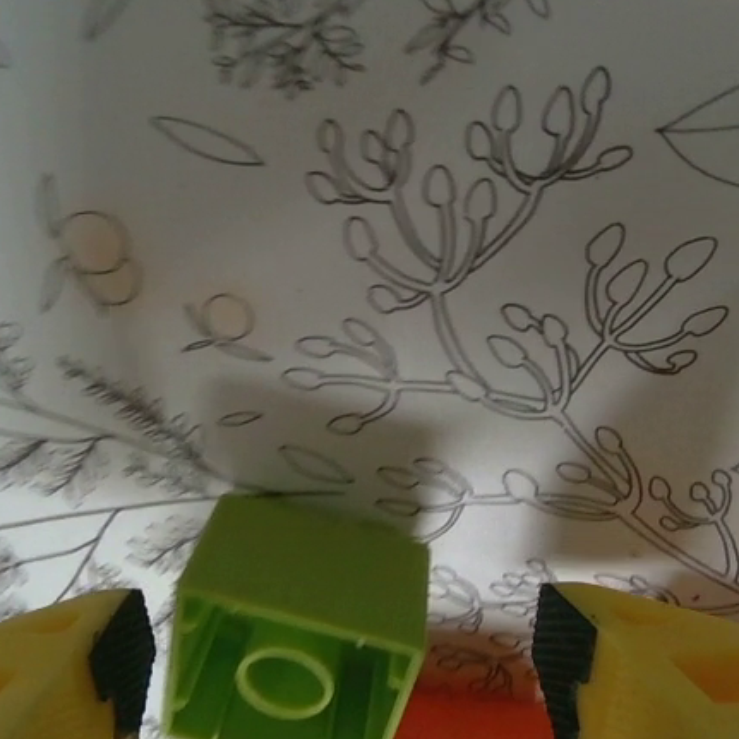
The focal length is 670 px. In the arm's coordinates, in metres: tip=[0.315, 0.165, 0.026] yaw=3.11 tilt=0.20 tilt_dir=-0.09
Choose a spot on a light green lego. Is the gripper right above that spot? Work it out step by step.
Light green lego: pixel (299, 643)
Going straight down, the gripper lands at: (344, 616)
Error right in the image ≈ -0.005 m
Error up in the image ≈ 0.002 m
Image right, in the arm's axes = (cos(yaw), sin(yaw)) = (cos(3.11), sin(3.11)) = (-1.000, 0.032)
Image up, in the arm's axes = (-sin(yaw), cos(yaw)) = (-0.032, -1.000)
Move = error right · image right + error up · image up = -0.005 · (-1.000, 0.032) + 0.002 · (-0.032, -1.000) = (0.005, -0.002) m
New position = tip + move = (0.315, 0.165) + (0.005, -0.002) = (0.320, 0.163) m
Distance to move = √(0.005² + (-0.002)²) = 0.005 m
Lined up (within 0.02 m)? 0.005 < 0.02, so yes
